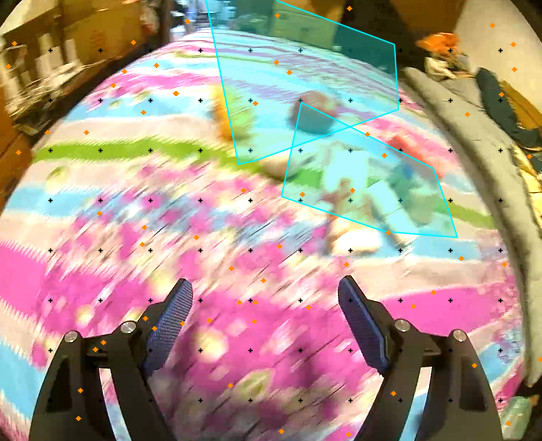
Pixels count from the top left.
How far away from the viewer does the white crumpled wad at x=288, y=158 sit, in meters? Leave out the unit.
0.242
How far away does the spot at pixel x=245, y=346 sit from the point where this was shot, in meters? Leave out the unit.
0.151
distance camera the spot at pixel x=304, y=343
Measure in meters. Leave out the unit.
0.161
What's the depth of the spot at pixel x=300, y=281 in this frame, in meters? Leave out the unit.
0.196
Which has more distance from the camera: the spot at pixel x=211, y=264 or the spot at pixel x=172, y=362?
spot at pixel x=211, y=264
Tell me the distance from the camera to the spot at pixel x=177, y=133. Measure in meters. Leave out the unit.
0.269
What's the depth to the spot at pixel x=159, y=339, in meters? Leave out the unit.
0.073
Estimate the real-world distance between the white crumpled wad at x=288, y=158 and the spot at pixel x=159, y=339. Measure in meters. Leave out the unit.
0.217
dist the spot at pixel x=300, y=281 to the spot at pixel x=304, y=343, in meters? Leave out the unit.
0.057
